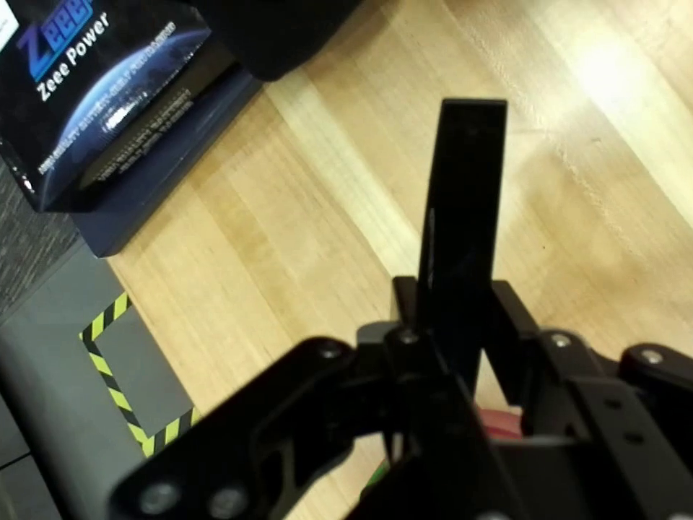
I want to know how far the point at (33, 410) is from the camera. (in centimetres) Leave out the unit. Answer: 215.8
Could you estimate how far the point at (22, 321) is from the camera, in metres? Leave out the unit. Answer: 2.121
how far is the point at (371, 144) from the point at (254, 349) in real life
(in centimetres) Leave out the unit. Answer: 15.4
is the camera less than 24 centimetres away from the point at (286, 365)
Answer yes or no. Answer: Yes
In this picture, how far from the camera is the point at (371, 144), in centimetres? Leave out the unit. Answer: 29.5
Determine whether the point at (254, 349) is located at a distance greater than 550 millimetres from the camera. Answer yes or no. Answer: No
